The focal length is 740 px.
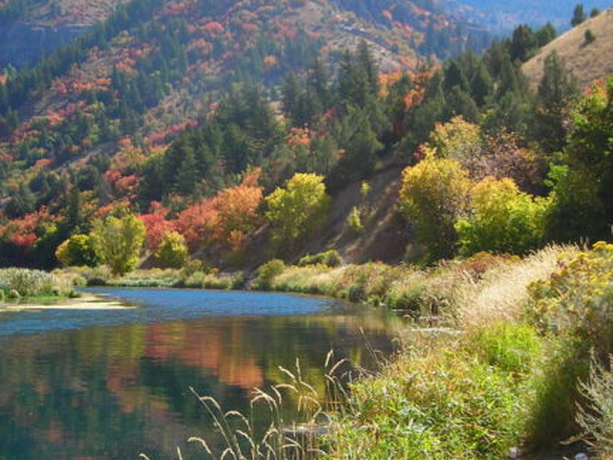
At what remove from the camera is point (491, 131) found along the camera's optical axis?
7177 cm

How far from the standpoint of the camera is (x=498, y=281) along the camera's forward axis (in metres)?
22.8

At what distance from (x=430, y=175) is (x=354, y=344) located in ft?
109

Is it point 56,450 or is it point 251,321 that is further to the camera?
point 251,321

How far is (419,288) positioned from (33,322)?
20.9 m

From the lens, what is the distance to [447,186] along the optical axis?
5815 centimetres

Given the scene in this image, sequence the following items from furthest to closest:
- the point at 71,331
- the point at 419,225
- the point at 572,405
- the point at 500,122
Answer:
1. the point at 500,122
2. the point at 419,225
3. the point at 71,331
4. the point at 572,405

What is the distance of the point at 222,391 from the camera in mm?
19423

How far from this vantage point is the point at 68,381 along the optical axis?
69.0 ft

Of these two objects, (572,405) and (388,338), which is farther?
(388,338)

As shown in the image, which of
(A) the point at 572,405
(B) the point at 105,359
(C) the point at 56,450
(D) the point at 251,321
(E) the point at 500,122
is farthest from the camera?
(E) the point at 500,122

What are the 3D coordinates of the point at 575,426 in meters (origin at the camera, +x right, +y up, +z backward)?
(4.07, -2.98, -11.47)

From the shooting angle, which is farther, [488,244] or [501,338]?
[488,244]

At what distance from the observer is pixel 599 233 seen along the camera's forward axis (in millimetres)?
38248

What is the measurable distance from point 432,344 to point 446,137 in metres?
58.6

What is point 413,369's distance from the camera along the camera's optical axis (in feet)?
47.2

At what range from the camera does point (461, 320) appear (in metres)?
18.8

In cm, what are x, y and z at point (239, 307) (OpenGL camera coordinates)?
(-470, -536, -5121)

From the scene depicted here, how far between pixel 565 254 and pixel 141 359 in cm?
1413

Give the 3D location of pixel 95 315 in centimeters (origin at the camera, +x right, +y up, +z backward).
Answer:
(-1206, -491, -4189)

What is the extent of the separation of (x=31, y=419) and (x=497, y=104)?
68.3 m

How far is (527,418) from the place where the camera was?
12074 mm

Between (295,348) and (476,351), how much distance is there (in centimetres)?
1175
